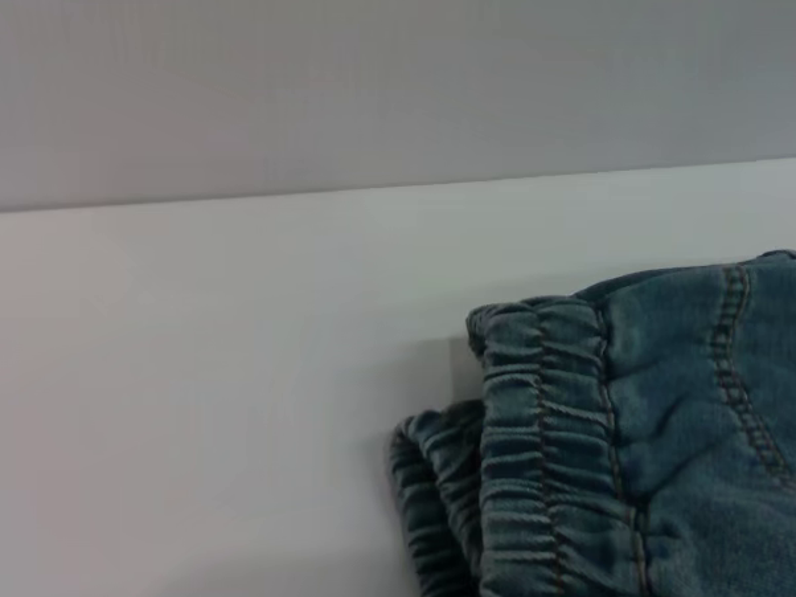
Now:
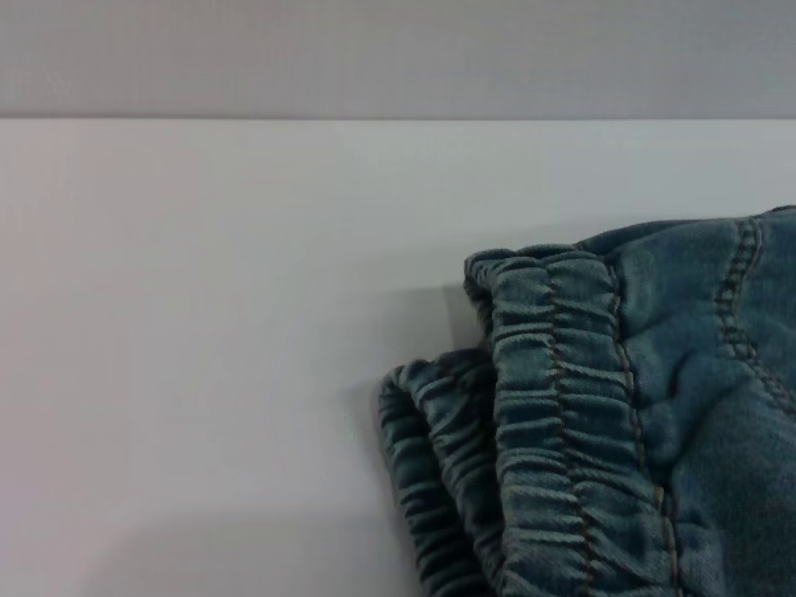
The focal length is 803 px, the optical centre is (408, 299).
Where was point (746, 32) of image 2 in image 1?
[736, 79]
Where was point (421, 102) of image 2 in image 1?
[428, 159]
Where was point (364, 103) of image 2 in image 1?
[374, 163]
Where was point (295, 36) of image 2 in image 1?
[307, 106]
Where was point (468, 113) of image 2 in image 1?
[473, 167]
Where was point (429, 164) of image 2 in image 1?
[437, 218]
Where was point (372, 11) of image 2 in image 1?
[378, 80]
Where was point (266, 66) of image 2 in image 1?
[281, 135]
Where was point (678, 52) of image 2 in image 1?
[672, 101]
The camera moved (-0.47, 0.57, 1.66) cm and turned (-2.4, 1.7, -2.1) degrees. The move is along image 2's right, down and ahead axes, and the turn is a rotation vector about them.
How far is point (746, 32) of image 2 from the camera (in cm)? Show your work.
Same point in image 1: (736, 79)
Lens distortion: small
Without the rotation = (736, 79) rotated by (2.4, -1.7, 2.1) degrees = (721, 57)
Parallax in x = 721 − 746 = -25 px
Pixels from centre = 721 − 408 = 313 px
Depth = (focal length × move right − pixels from centre × move ahead) / parallax = (803 × (-0.47) − 313 × 1.66) / (-25) = (-377.41 − 519.58) / (-25) = -896.99 / (-25) = 35.9 cm
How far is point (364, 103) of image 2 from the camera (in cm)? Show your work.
Same point in image 1: (374, 163)
Lens distortion: small
Without the rotation = (374, 163) rotated by (2.4, -1.7, 2.1) degrees = (355, 126)
Parallax in y = 126 − 103 = 23 px
Pixels from centre = 126 − 299 = -173 px
Depth = (focal length × move down − pixels from centre × move ahead) / parallax = (803 × 0.57 − (-173) × 1.66) / 23 = (457.71 − (-287.18)) / 23 = 744.89 / 23 = 32.4 cm
